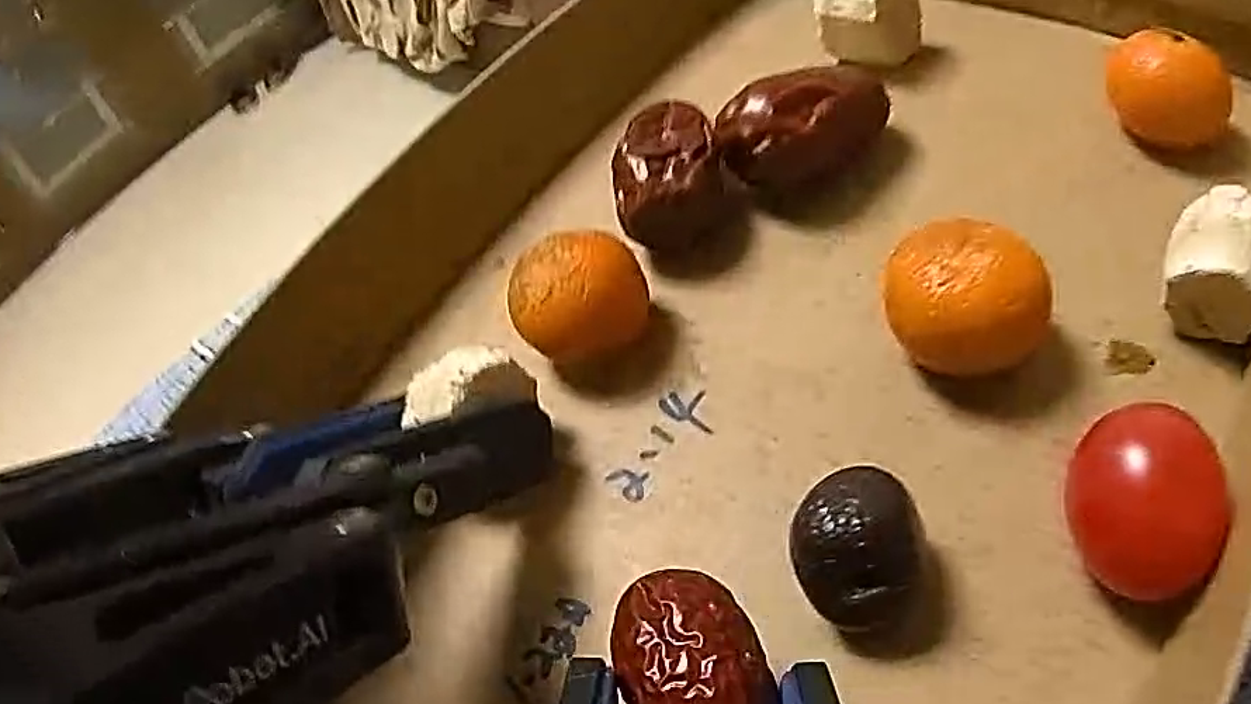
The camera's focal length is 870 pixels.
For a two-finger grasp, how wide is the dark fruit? 2.1 centimetres
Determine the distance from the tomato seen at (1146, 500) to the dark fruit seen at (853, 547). 4.7 centimetres
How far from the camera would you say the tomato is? 12.0 centimetres
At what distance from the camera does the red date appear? 12.0 centimetres
